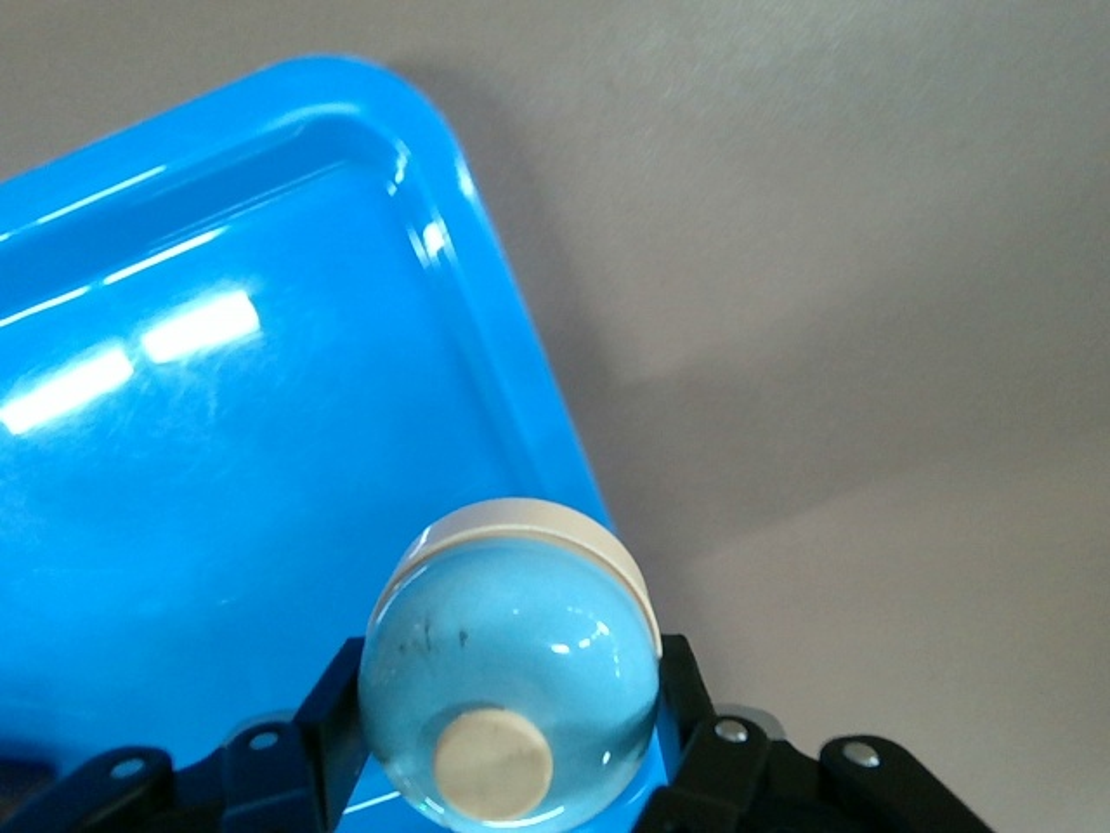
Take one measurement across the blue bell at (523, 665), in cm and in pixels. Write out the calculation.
Actual size: about 5.6 cm
Edge pixels: (361, 665), (659, 665)
Size in pixels = 659 - 361 = 298 px
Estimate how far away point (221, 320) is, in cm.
21.3
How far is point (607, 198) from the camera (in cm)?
20.9
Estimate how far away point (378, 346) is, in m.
0.216
